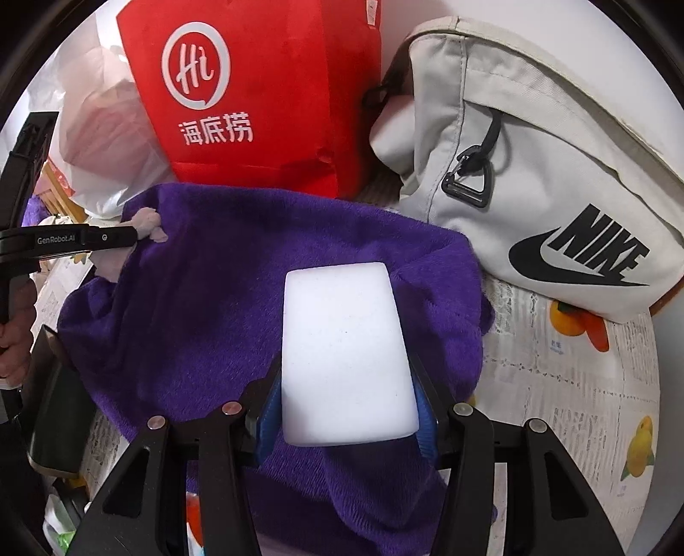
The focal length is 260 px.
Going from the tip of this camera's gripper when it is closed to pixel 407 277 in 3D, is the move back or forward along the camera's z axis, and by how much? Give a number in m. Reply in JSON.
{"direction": "forward", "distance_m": 0.038}

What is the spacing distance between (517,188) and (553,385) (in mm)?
143

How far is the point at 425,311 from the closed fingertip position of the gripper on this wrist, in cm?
5.1

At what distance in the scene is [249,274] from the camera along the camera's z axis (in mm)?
197

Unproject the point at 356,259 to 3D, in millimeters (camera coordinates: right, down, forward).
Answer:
(6, -23, 195)

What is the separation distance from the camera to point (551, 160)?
0.346 ft

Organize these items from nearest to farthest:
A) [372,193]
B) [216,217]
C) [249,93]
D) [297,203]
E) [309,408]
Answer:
[309,408] → [249,93] → [297,203] → [216,217] → [372,193]

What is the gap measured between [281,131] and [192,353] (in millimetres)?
174

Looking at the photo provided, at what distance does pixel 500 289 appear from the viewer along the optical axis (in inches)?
7.47

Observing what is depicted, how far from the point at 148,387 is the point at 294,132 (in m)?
0.22

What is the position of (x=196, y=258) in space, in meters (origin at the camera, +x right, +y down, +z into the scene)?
(-0.137, -0.029, 0.209)

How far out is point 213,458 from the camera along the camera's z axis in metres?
0.05

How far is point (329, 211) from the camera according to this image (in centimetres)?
19.1

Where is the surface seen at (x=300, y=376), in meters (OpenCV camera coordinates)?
(-0.019, 0.034, 0.099)

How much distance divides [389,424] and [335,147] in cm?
17.8

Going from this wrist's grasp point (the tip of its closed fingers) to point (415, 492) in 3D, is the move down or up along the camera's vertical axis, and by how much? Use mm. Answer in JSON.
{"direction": "down", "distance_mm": 58}

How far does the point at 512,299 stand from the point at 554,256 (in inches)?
2.18

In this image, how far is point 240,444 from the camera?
0.206 ft

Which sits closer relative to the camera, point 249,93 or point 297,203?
point 249,93

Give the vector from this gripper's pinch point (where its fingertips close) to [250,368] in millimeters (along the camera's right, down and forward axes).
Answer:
(-64, 14, 28)

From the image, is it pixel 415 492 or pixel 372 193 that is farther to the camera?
pixel 372 193

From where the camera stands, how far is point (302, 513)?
0.10 meters

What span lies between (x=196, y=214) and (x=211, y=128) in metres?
0.09

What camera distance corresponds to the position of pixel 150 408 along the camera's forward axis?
14.0 centimetres

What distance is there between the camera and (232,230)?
0.722 ft

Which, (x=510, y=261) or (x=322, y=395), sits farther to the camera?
(x=510, y=261)

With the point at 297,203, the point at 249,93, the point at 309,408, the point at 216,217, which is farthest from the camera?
the point at 216,217
